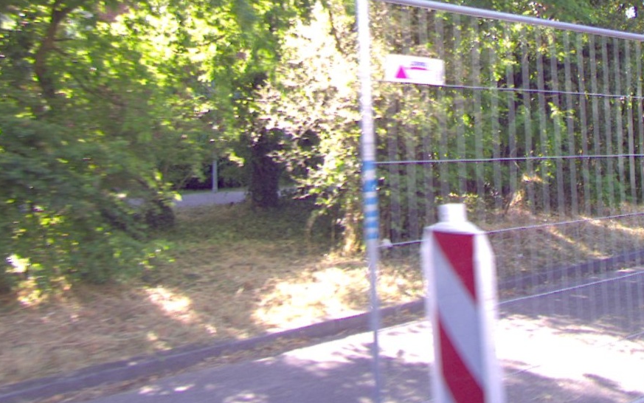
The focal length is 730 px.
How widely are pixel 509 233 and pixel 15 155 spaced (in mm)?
6015

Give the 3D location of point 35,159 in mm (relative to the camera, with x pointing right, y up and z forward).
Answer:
(-2164, 323, 5740)

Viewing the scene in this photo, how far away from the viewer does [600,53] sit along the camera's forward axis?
460 inches

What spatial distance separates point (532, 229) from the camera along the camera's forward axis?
30.5 feet

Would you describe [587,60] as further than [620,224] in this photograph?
Yes

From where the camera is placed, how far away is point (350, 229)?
830 centimetres

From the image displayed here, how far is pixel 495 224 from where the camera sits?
31.9ft

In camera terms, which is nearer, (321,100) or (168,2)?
(168,2)

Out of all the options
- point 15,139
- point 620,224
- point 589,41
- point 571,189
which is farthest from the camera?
point 571,189

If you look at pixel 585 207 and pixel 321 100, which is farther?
pixel 585 207

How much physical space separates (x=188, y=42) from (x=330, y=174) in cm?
206

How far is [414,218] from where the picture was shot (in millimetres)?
9089

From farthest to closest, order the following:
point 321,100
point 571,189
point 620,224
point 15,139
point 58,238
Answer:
point 571,189, point 620,224, point 321,100, point 58,238, point 15,139

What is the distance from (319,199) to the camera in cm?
845

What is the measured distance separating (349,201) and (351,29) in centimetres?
189

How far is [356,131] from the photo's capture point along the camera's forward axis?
810cm

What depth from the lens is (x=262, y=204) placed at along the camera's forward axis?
13.5 m

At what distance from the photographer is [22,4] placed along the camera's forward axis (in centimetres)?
620

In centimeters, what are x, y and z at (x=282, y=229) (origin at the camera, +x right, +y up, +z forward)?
(-53, -37, 1040)

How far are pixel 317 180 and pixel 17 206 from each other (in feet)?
11.4

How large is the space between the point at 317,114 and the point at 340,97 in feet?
2.27

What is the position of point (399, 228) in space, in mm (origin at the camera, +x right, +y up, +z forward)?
(1016, -329, 9486)

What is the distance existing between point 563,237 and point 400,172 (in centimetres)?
247
